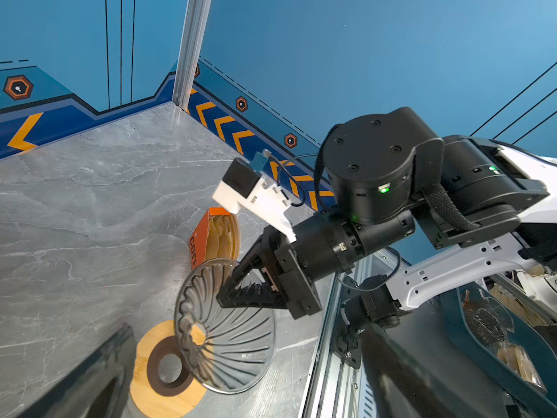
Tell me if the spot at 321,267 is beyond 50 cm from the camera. No.
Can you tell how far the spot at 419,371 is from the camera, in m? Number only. 0.074
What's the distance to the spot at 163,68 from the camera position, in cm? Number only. 67.4
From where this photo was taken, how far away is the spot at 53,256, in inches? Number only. 13.7
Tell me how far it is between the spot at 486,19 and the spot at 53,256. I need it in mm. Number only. 902
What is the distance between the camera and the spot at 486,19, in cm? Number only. 51.0
